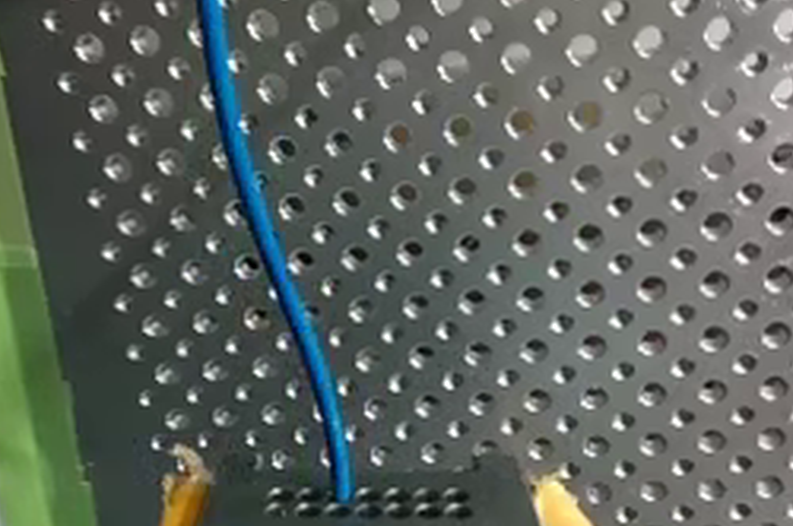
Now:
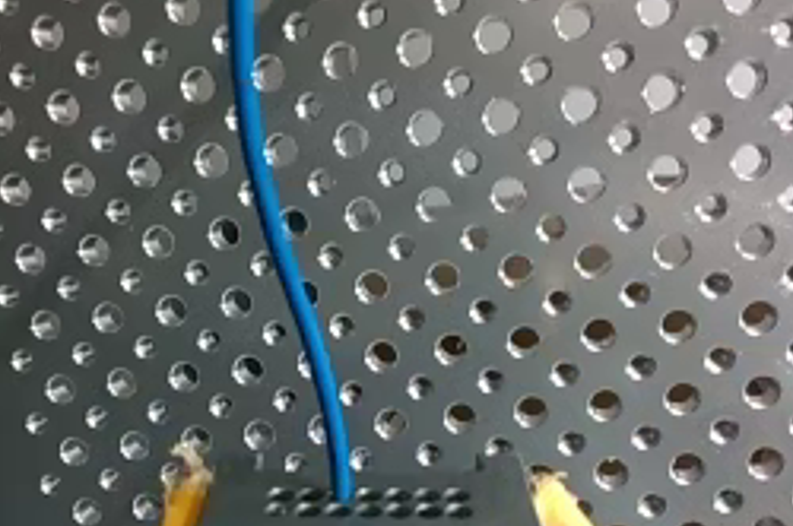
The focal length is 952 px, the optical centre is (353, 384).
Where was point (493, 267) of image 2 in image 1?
[507, 242]
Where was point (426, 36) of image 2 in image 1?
[461, 58]
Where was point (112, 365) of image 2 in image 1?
[198, 309]
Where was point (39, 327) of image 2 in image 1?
[138, 277]
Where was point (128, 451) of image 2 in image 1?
[211, 374]
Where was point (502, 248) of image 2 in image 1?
[515, 228]
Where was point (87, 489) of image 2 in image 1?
[178, 402]
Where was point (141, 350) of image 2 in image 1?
[222, 298]
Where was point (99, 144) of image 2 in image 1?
[189, 133]
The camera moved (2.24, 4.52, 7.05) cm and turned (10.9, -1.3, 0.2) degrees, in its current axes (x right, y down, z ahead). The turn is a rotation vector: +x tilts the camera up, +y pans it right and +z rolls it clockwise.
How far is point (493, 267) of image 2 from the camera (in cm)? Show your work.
Match in image 1: (507, 242)
Lens distortion: small
With the camera's turn undone = (507, 242) rotated by (-10.9, 1.3, -0.2) degrees = (527, 423)
Shift in y = 423 − 267 = 156 px
Pixels from centre = 423 − 384 = 39 px
Depth = (focal length × move down − pixels from centre × move ahead) / shift = (952 × 4.52 − 39 × 7.05) / 156 = (4303.04 − 274.95) / 156 = 4028.09 / 156 = 25.8 cm
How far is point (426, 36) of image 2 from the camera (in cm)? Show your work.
Match in image 1: (461, 58)
Lens distortion: small
With the camera's turn undone = (461, 58) rotated by (-10.9, 1.3, -0.2) degrees = (477, 249)
Shift in y = 249 − 36 = 213 px
Pixels from centre = 249 − 384 = -135 px
Depth = (focal length × move down − pixels from centre × move ahead) / shift = (952 × 4.52 − (-135) × 7.05) / 213 = (4303.04 − (-951.75)) / 213 = 5254.79 / 213 = 24.7 cm
